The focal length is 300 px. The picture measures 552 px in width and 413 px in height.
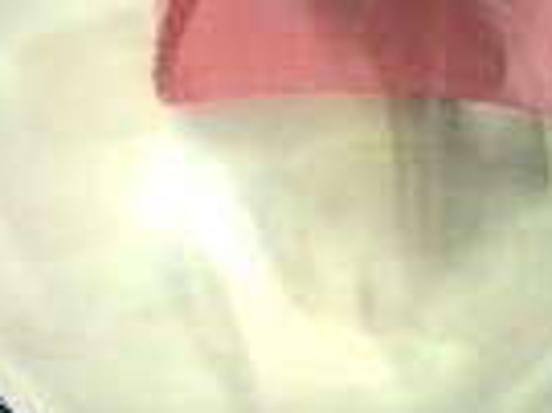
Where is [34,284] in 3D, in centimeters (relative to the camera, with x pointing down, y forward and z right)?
(4.1, 13.2, -13.3)

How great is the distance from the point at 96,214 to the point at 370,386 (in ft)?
0.552

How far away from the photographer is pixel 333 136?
0.114m

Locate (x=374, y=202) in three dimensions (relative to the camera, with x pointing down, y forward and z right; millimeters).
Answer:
(-2, 121, 38)

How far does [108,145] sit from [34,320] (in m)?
0.128

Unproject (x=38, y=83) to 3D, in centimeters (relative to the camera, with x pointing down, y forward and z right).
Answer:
(-5.7, 10.2, -9.7)

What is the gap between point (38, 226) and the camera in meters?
0.122

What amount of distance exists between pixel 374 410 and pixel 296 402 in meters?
0.049

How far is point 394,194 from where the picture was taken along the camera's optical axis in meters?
0.120

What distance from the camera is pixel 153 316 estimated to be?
13.8cm

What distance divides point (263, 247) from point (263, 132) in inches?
1.81

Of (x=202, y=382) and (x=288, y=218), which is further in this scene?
(x=202, y=382)

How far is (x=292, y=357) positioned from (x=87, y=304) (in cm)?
11.3

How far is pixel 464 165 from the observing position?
11.7cm

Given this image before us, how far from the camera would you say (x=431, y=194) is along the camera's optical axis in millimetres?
120

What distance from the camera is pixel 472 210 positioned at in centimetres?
12.3

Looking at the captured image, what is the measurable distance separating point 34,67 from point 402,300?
0.192 meters

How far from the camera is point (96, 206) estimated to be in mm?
120

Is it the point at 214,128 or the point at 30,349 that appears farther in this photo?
the point at 30,349

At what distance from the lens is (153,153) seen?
114 millimetres

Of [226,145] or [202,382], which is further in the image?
[202,382]
